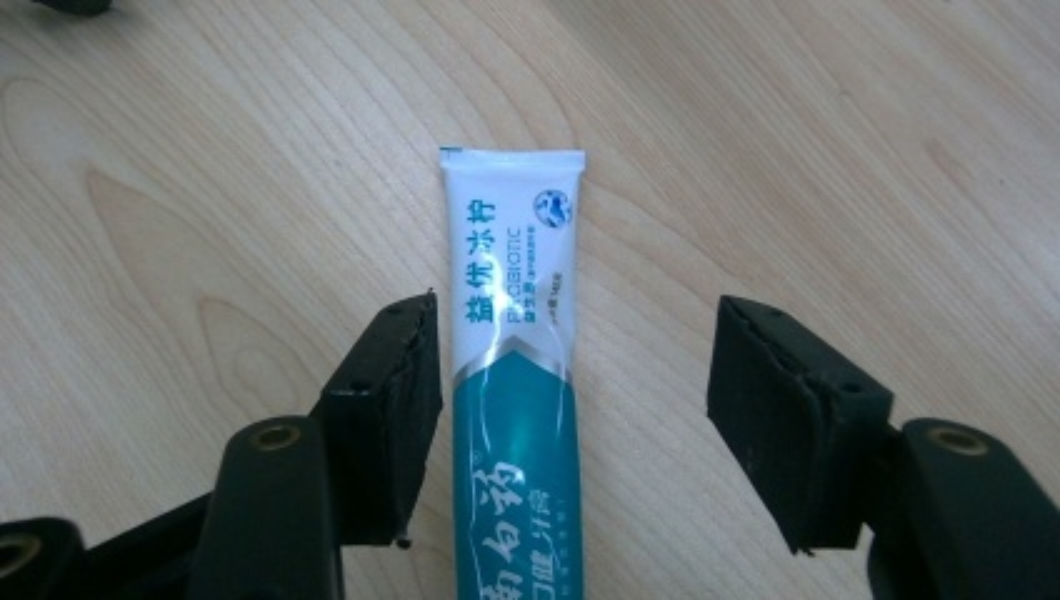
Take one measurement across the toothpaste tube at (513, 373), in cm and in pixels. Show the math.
True size ≈ 3.2 cm
Edges: (456, 373), (568, 373)
Size in the image = 568 - 456 = 112 px
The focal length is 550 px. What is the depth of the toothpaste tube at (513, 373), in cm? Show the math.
Depth = focal length · true size / size in the image = 550 · 3.2 / 112 = 15.7 cm
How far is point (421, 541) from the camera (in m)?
0.16
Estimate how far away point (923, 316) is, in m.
0.18
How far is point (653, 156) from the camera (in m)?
0.19
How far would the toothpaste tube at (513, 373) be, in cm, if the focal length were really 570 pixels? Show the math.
Depth = focal length · true size / size in the image = 570 · 3.2 / 112 = 16.3 cm
